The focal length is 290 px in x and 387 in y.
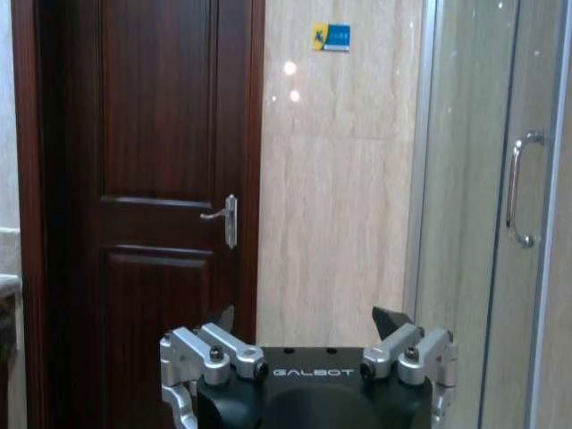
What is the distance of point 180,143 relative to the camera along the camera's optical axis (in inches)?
42.27

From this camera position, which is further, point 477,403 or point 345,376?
point 477,403

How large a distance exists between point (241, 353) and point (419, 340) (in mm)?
92

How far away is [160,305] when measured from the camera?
1.11 metres

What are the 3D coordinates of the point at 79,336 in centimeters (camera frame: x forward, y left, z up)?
(112.6, 83.8, -35.5)

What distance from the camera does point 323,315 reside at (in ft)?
3.27

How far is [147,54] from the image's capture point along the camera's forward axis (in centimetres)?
105.5

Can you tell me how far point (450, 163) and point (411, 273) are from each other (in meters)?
0.30

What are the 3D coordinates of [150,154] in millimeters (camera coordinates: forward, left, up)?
(1078, 525, 181)

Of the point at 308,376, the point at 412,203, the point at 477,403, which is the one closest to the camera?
the point at 308,376

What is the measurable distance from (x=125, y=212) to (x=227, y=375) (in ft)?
3.74

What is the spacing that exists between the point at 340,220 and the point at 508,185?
0.49 metres

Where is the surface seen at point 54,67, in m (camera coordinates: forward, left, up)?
(1.008, 0.833, 0.400)

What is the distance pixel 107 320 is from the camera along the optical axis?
3.677ft

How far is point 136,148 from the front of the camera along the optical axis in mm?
1077

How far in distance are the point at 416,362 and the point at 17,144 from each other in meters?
1.32

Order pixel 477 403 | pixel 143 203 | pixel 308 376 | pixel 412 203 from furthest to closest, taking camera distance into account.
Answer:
pixel 143 203 > pixel 412 203 > pixel 477 403 > pixel 308 376

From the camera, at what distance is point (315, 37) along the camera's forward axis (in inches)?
37.19

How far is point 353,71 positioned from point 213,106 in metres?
0.51

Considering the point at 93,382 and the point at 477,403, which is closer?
the point at 477,403

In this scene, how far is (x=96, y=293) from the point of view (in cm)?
111.3

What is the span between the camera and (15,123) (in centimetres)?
100.2

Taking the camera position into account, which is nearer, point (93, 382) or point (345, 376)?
point (345, 376)
